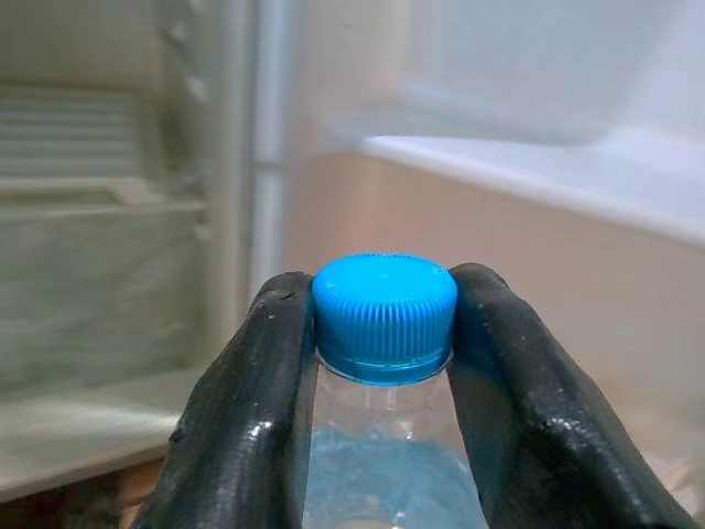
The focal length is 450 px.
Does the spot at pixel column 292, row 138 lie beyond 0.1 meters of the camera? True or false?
true
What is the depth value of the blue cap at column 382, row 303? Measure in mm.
Maybe 79 millimeters.
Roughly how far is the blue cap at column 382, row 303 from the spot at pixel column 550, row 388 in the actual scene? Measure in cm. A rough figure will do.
About 3 centimeters apart.
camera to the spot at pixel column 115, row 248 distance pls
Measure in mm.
Approximately 404 millimeters.
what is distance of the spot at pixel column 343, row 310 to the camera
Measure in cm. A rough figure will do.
8 centimeters or so.
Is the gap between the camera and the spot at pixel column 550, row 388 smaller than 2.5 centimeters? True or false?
false
